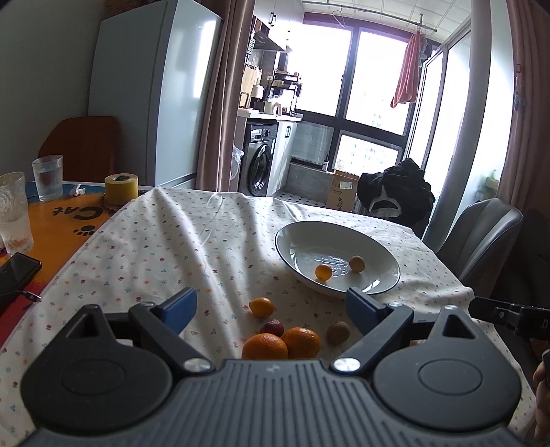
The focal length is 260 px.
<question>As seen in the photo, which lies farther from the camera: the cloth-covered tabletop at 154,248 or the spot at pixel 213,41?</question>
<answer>The spot at pixel 213,41</answer>
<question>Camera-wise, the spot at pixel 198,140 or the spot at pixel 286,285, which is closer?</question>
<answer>The spot at pixel 286,285</answer>
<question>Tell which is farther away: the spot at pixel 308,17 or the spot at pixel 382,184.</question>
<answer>The spot at pixel 308,17</answer>
